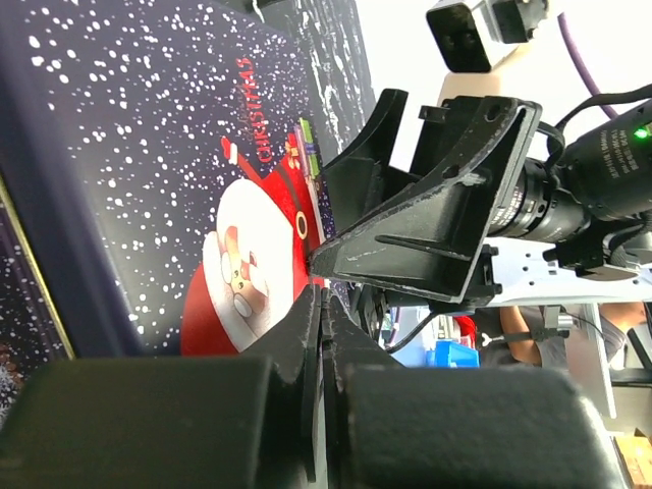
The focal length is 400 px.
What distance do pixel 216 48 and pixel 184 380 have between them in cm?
13.3

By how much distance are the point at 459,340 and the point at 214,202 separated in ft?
4.65

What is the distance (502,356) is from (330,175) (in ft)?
4.37

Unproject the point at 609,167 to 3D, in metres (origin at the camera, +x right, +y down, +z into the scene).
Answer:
(0.157, -0.045, 0.219)

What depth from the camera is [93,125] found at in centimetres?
8.6

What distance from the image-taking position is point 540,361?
1.18 metres

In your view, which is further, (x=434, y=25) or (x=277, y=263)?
(x=434, y=25)

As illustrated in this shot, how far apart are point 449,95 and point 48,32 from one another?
22.8cm

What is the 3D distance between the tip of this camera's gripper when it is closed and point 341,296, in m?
0.09

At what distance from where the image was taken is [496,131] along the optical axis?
17.8 cm

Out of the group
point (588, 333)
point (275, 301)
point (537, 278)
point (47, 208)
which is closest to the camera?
point (47, 208)

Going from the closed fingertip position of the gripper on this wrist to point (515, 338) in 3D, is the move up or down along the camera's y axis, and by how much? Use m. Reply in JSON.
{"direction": "down", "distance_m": 0.273}

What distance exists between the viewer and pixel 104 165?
0.288 ft

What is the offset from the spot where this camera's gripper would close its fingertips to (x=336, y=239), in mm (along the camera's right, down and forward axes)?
(6, -23, 40)

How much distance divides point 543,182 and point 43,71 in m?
0.26

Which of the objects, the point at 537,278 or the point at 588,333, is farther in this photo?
the point at 588,333

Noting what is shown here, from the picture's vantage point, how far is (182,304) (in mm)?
106

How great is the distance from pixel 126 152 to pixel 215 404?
0.253ft

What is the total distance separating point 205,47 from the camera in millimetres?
130

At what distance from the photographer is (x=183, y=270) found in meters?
0.11

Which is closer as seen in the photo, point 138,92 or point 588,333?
point 138,92

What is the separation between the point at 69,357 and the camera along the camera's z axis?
0.09 metres

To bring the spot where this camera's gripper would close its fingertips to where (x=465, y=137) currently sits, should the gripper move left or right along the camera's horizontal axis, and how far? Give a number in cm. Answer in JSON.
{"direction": "right", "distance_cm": 6.8}

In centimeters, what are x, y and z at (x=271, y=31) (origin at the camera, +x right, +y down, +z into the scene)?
(-2.6, -10.1, 18.3)

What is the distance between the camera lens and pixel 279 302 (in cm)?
15.9

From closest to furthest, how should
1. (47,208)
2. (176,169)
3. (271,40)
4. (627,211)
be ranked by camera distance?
(47,208)
(176,169)
(271,40)
(627,211)

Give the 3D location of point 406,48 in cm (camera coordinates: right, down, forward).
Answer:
(13.3, -33.6, 66.3)
